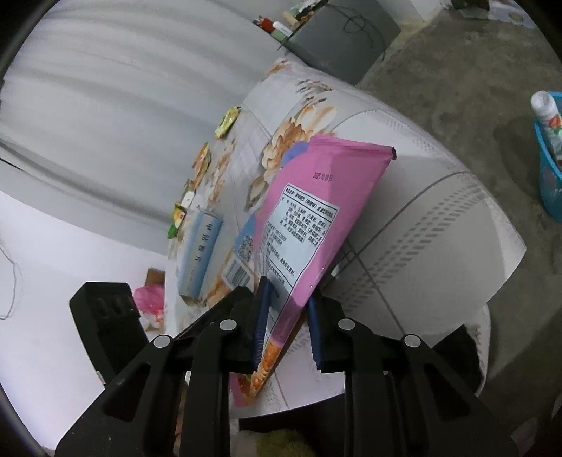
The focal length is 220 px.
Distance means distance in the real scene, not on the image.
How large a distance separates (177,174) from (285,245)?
3.837ft

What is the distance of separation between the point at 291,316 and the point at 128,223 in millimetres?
1476

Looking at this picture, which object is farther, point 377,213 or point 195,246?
point 195,246

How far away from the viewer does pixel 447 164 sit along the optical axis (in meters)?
0.10

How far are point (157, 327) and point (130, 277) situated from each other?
0.38 meters

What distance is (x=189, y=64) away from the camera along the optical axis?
2.275 ft

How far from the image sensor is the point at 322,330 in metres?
0.08

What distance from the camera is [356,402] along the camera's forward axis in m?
0.04

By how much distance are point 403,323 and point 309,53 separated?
1028 millimetres

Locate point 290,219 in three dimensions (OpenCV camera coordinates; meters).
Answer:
(0.003, -0.009, 0.135)

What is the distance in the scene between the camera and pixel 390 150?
90mm

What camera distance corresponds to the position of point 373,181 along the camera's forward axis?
0.312ft

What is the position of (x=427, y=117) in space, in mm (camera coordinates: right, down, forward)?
(474, -386, 535)

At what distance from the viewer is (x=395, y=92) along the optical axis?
656 millimetres

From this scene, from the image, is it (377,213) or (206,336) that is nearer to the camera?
(206,336)

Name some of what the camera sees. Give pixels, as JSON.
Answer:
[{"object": "blue basket", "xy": [550, 183]}]

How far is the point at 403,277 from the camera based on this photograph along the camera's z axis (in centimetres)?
9.7

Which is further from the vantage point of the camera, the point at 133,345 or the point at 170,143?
the point at 170,143
